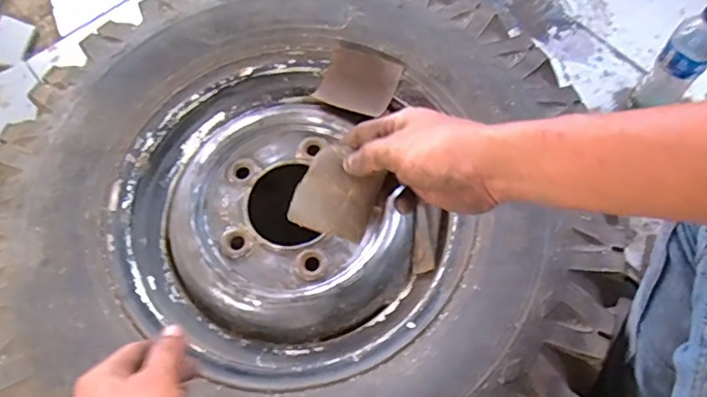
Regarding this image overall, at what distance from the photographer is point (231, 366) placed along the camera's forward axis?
1.946ft

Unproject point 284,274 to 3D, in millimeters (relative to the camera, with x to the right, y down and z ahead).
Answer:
(-81, 90, 648)

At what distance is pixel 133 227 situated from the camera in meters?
0.673

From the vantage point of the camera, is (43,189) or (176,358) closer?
(176,358)

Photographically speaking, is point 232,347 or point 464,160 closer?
point 464,160

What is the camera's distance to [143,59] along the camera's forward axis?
28.37 inches

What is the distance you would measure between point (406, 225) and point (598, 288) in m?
0.221

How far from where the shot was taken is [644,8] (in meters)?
0.971

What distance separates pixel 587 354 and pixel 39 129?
0.699m

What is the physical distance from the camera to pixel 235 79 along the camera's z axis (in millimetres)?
758

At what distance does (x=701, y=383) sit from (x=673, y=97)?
1.849ft

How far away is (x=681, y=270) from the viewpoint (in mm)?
461

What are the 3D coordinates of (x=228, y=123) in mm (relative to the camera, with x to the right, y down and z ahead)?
(-176, -106, 767)

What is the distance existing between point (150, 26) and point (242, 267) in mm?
370

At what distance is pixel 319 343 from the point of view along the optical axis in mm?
638

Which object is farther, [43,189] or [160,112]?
[160,112]

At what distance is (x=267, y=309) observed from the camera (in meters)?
0.616

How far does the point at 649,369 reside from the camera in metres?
0.538

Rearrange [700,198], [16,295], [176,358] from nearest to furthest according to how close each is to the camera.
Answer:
[700,198] < [176,358] < [16,295]

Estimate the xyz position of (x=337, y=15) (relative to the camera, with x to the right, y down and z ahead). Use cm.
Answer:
(-2.1, -25.0, 74.6)

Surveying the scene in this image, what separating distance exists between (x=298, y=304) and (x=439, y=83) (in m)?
0.332

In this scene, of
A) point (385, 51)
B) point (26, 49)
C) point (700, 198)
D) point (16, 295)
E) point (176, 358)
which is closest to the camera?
point (700, 198)

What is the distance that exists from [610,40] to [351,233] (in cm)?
76.8
